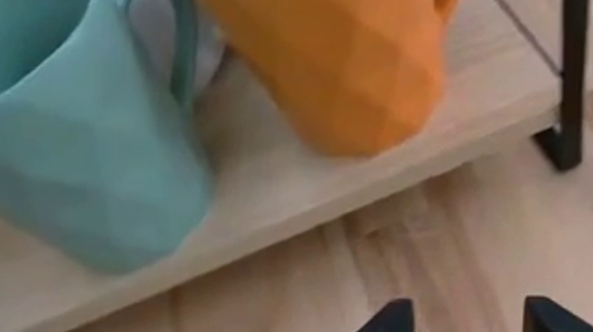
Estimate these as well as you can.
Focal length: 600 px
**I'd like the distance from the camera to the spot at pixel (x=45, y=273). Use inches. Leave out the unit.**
11.3

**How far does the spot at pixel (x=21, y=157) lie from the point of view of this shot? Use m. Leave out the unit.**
0.208

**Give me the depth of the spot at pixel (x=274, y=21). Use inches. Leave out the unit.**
8.0

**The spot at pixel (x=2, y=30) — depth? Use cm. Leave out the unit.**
25.9

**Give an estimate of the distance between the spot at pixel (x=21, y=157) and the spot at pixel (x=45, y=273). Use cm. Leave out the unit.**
9.7

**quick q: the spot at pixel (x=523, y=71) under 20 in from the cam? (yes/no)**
Yes.

